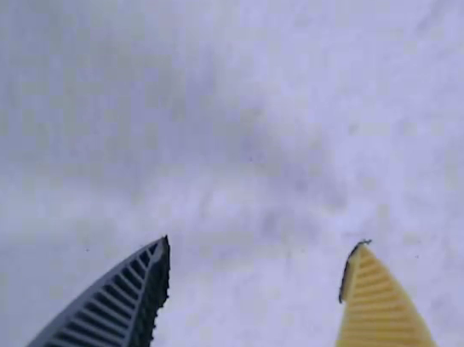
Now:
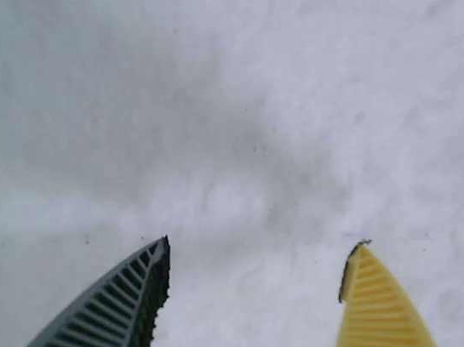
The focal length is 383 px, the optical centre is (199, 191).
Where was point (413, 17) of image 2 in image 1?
[406, 25]
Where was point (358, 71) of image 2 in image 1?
[353, 77]
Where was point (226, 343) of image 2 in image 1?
[225, 345]
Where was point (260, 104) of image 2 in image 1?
[258, 109]
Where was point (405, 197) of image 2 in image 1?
[401, 201]
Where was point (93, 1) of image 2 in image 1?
[95, 9]
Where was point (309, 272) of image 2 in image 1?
[307, 275]
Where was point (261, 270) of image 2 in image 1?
[259, 272]
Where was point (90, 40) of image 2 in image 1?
[92, 47]
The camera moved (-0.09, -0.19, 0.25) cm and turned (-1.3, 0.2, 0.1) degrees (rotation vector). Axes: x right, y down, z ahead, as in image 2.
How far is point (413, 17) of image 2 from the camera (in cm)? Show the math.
Match in image 1: (406, 25)
Lens distortion: small
With the camera's turn undone = (406, 25) rotated by (1.3, -0.2, -0.1) degrees = (406, 15)
Parallax in x = 406 - 413 = -7 px, too small to triangulate
Estimated depth ≈ 14.2 cm
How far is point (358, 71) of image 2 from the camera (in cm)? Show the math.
Match in image 1: (353, 77)
Lens distortion: small
With the camera's turn undone = (353, 77) rotated by (1.3, -0.2, -0.1) degrees = (352, 67)
Parallax in x = 352 - 358 = -6 px, too small to triangulate
Estimated depth ≈ 14.4 cm
